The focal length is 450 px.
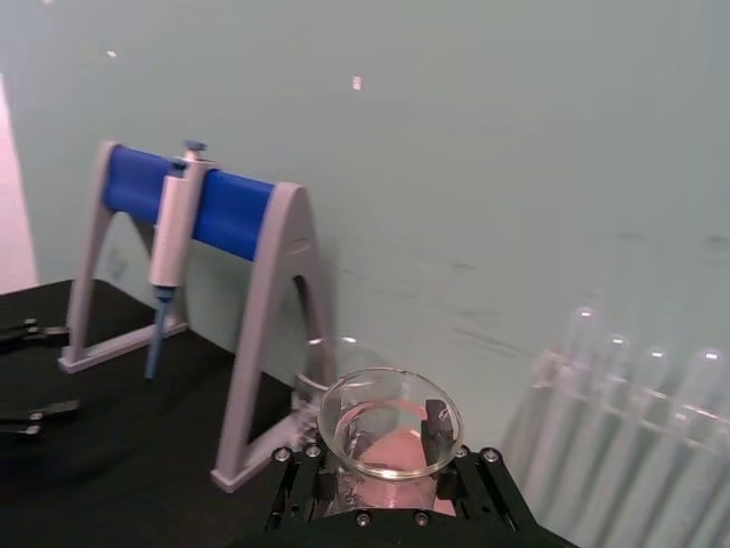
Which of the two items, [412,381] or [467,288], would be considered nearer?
[412,381]

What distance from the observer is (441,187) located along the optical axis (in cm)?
38.8

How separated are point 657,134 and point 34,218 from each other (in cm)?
108.0

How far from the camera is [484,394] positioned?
41.3 centimetres

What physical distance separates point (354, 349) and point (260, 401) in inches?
6.27

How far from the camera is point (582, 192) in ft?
1.067

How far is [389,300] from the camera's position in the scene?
0.451 m

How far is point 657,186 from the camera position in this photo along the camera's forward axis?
29.8 cm

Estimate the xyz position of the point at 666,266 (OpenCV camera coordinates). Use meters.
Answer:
(0.209, -0.005, 0.305)

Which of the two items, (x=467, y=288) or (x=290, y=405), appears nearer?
(x=467, y=288)

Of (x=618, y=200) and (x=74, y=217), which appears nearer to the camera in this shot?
(x=618, y=200)

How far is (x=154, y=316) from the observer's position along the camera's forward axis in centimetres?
70.0

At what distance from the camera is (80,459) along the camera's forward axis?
423 millimetres

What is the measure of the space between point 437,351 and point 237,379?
0.186 metres

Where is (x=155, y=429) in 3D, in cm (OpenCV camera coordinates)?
(-21.7, 16.4, 47.0)

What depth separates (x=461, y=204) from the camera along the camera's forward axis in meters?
0.382

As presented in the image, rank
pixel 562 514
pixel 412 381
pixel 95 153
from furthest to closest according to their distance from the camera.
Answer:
pixel 95 153, pixel 562 514, pixel 412 381

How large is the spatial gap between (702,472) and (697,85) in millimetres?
266

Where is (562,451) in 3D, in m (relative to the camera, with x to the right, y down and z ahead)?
(0.171, 0.151, 0.380)

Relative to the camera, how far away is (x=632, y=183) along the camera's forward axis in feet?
1.002

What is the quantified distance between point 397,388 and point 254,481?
0.324m

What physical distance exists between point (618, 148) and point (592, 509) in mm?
294

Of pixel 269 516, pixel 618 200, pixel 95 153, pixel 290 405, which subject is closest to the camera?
pixel 269 516
